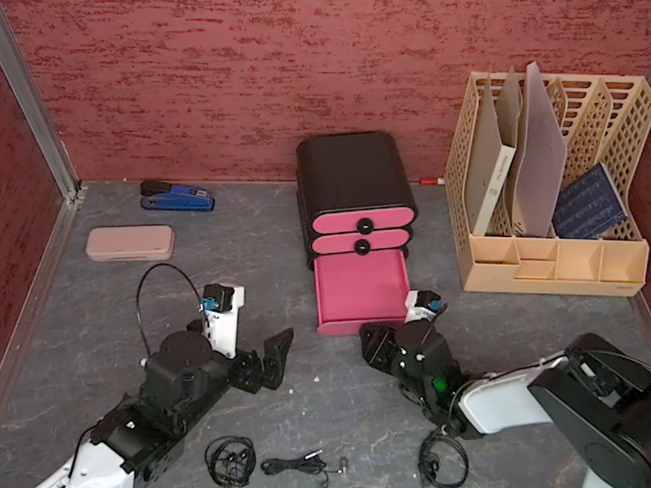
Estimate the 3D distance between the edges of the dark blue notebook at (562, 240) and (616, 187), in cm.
13.2
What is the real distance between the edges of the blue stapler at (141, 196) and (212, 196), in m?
0.15
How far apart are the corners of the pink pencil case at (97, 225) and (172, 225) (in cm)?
15.5
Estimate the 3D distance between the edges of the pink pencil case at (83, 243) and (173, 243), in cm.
17.9
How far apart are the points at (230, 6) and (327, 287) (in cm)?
52.7
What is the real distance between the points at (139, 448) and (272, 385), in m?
0.20
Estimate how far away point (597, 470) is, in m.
0.52
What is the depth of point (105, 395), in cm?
92.1
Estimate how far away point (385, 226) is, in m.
0.99
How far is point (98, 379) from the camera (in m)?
0.94
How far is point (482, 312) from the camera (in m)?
1.05
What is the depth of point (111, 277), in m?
1.08
